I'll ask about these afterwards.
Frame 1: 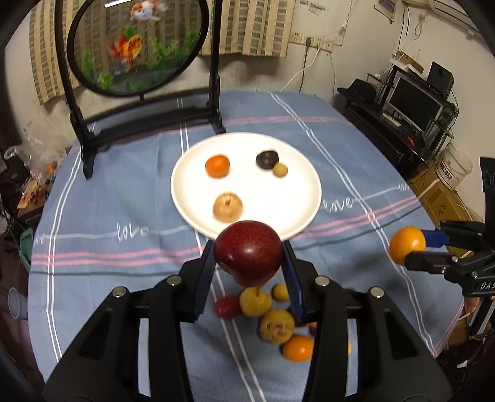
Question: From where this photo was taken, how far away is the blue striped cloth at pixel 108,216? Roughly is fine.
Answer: roughly 264 mm

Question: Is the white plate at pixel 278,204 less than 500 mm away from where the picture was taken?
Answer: yep

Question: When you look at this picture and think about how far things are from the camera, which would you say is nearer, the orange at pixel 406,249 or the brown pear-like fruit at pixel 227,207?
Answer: the orange

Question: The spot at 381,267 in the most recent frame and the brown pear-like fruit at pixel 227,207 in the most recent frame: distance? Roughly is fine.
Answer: roughly 281 mm

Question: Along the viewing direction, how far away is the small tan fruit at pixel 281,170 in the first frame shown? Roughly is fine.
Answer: roughly 341 mm

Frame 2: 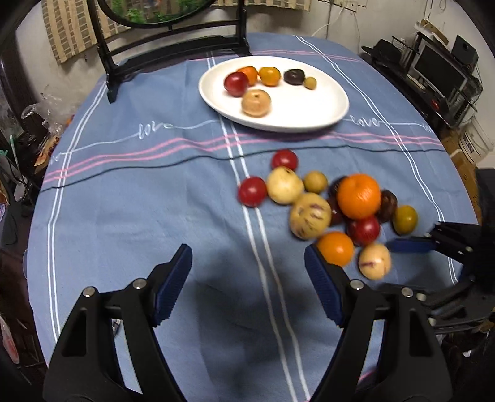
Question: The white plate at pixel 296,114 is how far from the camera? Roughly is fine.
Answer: roughly 272 mm

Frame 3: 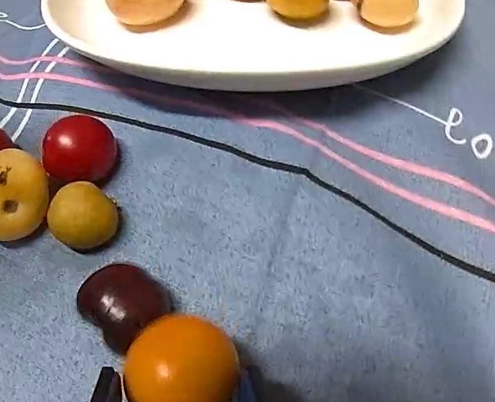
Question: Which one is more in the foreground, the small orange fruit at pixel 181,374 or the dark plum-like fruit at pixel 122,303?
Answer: the small orange fruit

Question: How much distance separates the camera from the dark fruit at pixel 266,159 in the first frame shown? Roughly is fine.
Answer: roughly 353 mm

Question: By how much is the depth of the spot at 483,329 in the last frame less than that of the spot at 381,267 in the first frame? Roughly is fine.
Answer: 114 mm

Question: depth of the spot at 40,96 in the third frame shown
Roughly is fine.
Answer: roughly 212 mm

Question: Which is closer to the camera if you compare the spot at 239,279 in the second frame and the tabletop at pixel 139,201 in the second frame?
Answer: the spot at 239,279 in the second frame

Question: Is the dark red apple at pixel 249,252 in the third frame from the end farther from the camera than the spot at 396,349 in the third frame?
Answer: nope

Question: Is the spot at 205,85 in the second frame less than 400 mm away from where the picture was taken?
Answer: yep

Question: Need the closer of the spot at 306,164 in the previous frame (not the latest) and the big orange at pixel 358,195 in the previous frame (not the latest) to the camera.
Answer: the big orange at pixel 358,195 in the previous frame (not the latest)

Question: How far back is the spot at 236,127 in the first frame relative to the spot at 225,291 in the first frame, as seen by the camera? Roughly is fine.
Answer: roughly 226 mm

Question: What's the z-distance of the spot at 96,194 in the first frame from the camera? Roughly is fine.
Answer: roughly 289 mm

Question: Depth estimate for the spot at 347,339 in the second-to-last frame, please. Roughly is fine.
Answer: roughly 43 mm

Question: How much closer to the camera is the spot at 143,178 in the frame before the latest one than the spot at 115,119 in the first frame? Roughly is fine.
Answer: 236 mm

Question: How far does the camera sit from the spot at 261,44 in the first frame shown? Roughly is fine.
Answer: roughly 692 mm

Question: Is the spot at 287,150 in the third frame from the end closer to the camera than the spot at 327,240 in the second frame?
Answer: nope

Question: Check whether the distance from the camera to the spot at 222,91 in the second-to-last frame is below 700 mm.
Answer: yep

